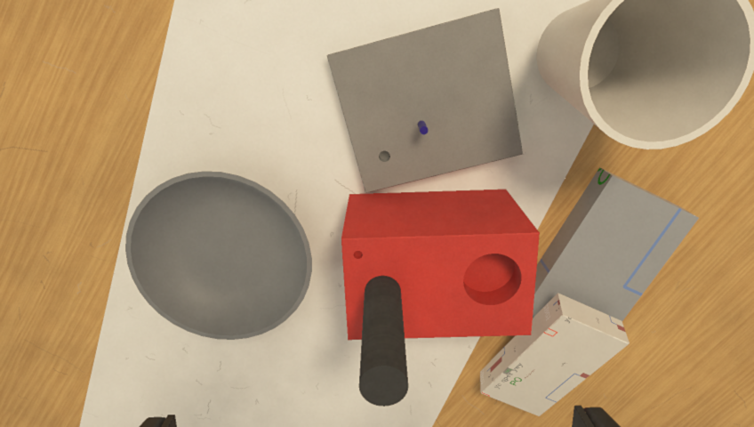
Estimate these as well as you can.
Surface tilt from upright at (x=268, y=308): 42 deg
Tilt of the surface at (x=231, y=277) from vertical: 90 deg
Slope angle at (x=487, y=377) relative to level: 90 deg
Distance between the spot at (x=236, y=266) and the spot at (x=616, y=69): 0.248m
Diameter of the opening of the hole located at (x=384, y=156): 0.006m
